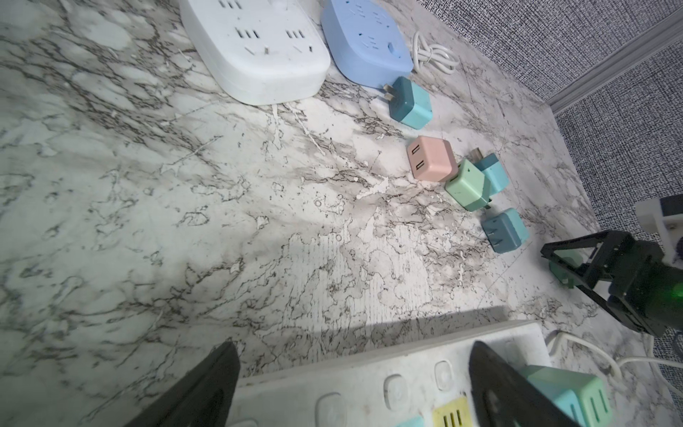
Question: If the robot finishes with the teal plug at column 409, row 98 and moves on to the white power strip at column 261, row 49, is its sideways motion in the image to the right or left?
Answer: left

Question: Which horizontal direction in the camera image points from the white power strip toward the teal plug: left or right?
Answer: right

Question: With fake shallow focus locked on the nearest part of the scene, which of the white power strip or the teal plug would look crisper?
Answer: the white power strip

